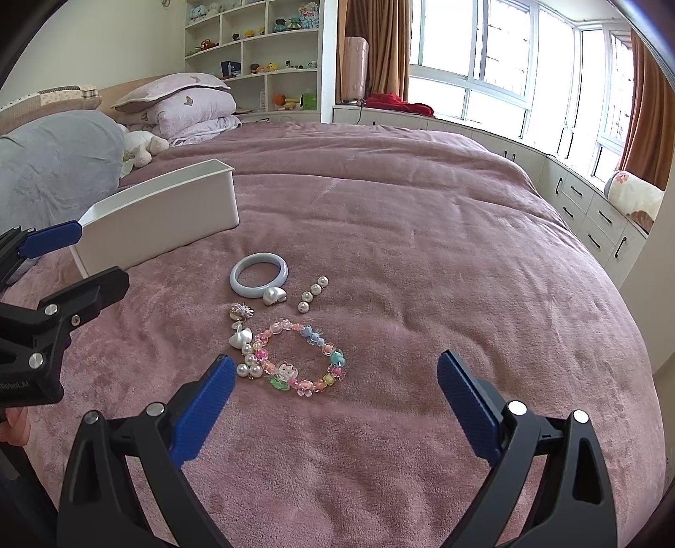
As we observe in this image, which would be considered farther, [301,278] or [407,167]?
[407,167]

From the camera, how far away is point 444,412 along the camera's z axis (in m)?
0.17

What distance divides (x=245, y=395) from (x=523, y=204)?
687 mm

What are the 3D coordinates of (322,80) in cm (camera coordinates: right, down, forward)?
(-9.4, -122.0, 123.8)

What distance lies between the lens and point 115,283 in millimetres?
92

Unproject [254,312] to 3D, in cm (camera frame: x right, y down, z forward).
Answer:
(-8.6, 3.3, 25.8)

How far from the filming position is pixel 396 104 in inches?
61.51

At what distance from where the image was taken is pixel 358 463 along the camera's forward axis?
14.7 centimetres

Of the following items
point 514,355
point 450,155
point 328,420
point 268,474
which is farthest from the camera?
point 450,155

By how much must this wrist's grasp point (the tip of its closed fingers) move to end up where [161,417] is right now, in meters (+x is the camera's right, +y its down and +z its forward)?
(-0.055, 0.005, -0.072)

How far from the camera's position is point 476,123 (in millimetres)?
1729

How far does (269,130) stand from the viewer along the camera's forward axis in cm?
115.5

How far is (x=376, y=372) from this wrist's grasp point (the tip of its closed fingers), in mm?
91

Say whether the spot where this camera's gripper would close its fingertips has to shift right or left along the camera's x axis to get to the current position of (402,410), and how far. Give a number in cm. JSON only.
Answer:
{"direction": "right", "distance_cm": 4.9}

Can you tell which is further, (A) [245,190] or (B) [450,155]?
(B) [450,155]

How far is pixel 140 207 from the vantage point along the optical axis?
272mm

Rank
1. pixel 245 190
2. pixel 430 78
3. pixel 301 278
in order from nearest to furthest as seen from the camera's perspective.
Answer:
pixel 301 278, pixel 245 190, pixel 430 78

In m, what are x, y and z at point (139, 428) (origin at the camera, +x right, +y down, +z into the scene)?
(-0.058, 0.044, 0.050)

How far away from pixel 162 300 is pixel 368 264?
25.4 centimetres

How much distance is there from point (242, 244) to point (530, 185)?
828 millimetres

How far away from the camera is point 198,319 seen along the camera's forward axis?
241 mm

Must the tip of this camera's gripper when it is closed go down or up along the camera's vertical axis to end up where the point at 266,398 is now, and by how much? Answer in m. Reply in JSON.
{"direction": "down", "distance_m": 0.057}

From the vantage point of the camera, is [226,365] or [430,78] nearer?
[226,365]

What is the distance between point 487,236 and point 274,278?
0.34 metres

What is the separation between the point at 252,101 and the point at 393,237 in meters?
1.75

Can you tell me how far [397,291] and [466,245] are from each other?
15.9 centimetres

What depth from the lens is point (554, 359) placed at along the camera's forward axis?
0.627ft
